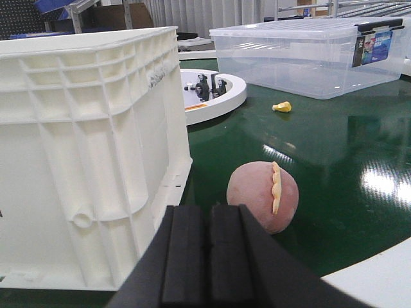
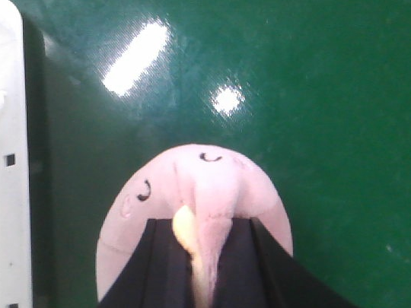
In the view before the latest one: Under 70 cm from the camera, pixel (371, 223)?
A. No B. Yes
B.
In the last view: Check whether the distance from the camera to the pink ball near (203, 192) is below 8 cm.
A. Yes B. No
B.
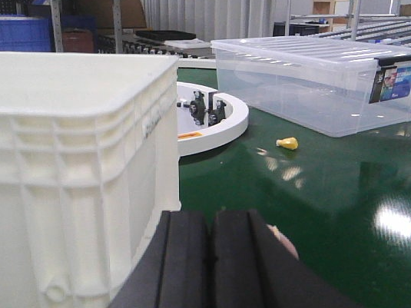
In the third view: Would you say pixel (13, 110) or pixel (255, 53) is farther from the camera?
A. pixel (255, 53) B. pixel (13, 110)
A.
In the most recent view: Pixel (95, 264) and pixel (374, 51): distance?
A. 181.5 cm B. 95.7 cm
B.
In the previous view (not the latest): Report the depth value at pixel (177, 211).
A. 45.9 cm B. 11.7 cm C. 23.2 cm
B.
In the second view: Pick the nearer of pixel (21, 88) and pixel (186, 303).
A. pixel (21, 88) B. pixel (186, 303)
B.
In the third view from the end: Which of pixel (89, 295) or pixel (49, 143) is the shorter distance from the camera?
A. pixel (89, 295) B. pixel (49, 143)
B.
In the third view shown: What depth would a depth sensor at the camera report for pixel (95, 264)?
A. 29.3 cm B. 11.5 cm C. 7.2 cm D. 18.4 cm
A.
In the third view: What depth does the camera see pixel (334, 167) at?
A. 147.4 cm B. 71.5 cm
B.
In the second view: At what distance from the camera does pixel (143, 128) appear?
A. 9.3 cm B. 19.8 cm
B.
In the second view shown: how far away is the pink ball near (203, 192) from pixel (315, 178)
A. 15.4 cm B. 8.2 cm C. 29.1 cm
B.
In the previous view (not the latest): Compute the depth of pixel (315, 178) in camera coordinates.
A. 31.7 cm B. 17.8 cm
B.
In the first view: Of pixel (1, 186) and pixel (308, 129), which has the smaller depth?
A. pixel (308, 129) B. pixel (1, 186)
B.
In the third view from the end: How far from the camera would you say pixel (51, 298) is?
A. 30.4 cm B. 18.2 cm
A.
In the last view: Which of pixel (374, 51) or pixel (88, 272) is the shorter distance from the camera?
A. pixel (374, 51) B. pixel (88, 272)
B.
